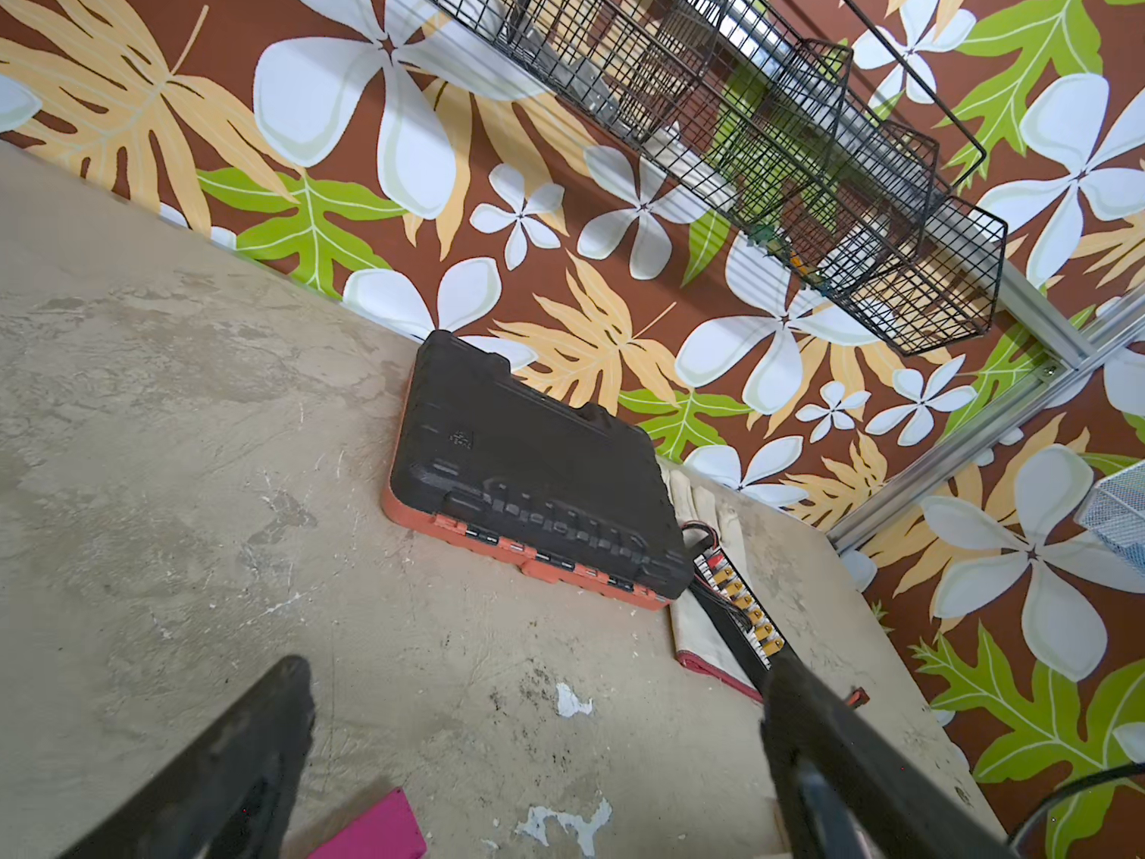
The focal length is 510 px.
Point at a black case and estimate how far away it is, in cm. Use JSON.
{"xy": [534, 468], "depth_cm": 40.9}
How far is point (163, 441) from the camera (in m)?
0.320
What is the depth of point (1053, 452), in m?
0.667
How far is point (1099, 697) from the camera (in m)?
0.554
